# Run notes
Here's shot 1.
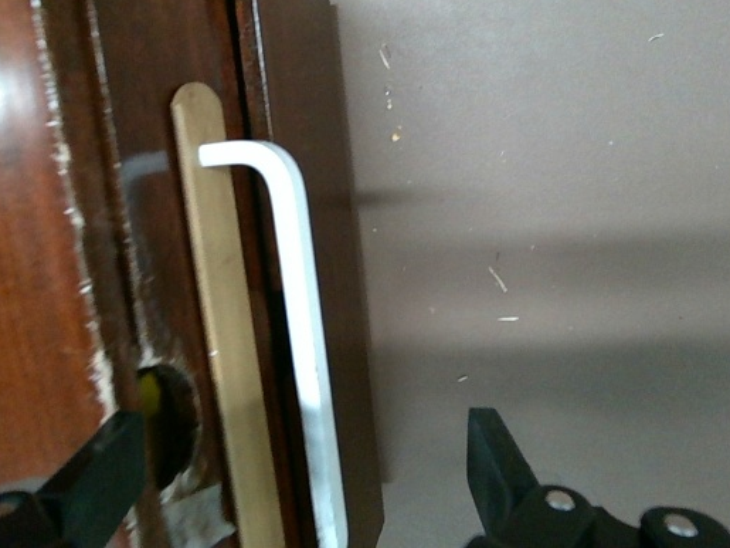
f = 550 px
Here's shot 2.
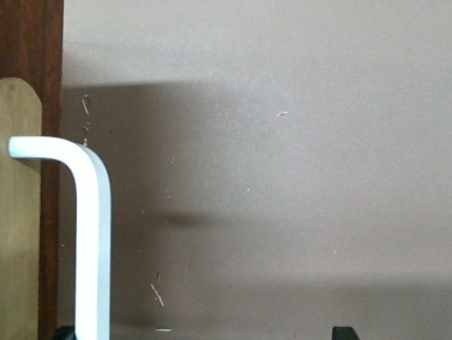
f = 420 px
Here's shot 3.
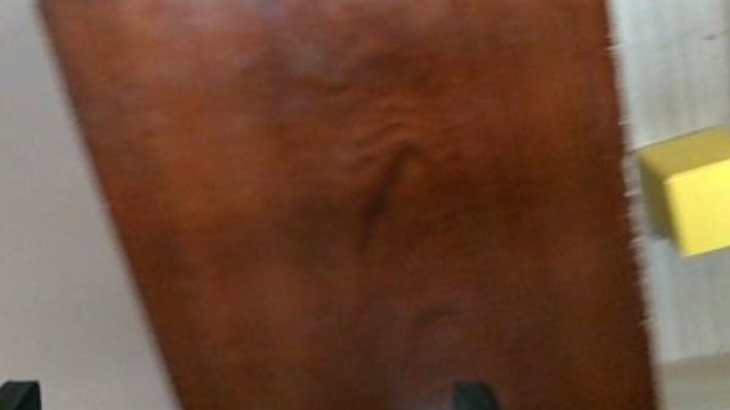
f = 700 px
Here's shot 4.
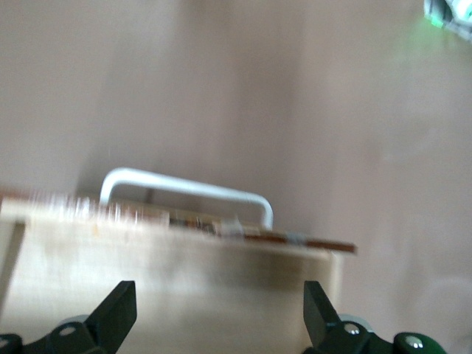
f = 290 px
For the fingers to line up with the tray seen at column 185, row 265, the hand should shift 5 centimeters to the left.
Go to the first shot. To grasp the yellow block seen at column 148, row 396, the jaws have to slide left.
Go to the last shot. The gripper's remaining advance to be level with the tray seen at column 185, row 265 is 17 centimeters.
